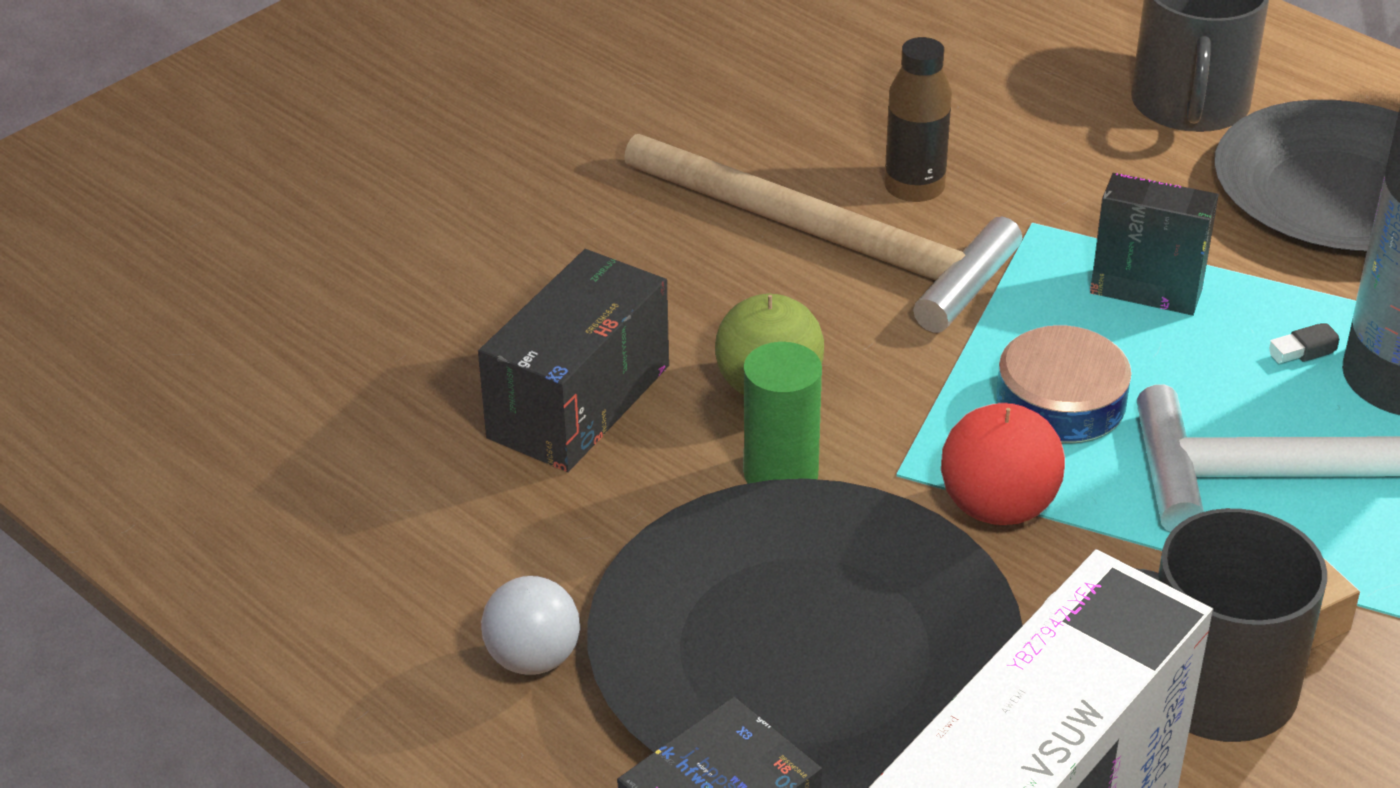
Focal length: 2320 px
Prompt: Need depth of the hammer at pixel [1242, 456] from the camera.
Response: about 1.45 meters

Prompt: How far apart, point to point, are the box at pixel [1153, 243] and the plug at pixel [1305, 343]?
Response: about 0.12 meters

Prompt: What's the camera depth reading for the box at pixel [1153, 243]?
Response: about 1.56 meters

Prompt: Can you see whether pixel [655, 643] or pixel [506, 257] is farther from the camera?
Response: pixel [506, 257]

Prompt: Give me the depth of the plate at pixel [799, 619].
Response: about 1.38 meters

Prompt: Relative to the camera, is pixel [1280, 605] farther off than the plug at pixel [1305, 343]? Yes or no?
Response: no

Prompt: Is pixel [1312, 118] nearer to the camera than pixel [604, 634], or the other way round?
Response: pixel [604, 634]

